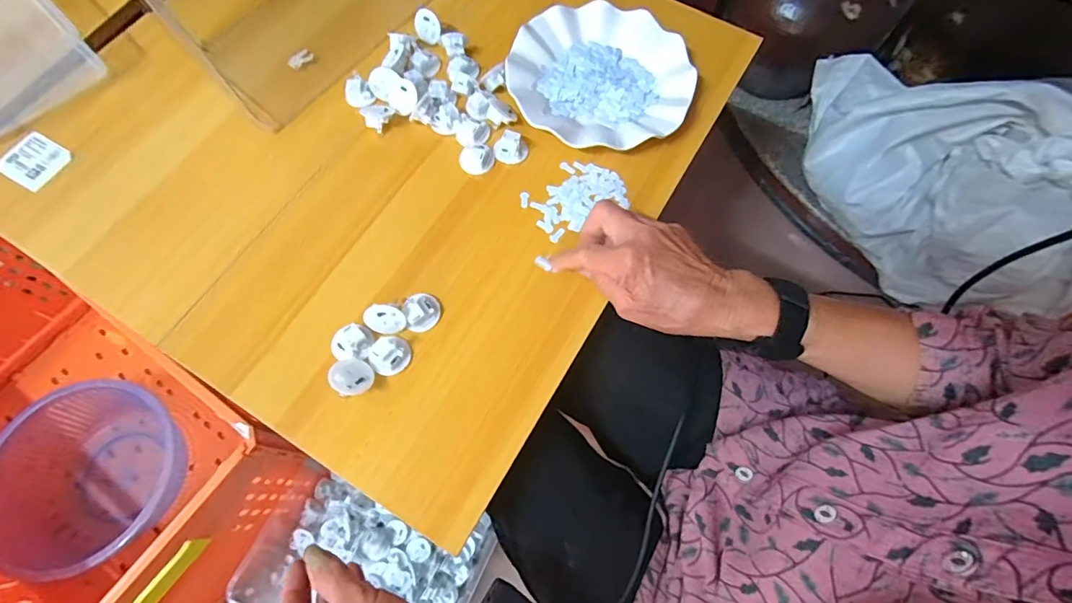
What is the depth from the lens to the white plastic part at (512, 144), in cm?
47.0
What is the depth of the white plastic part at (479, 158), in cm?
46.8
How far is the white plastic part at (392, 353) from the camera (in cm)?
39.4
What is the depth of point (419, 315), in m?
0.40
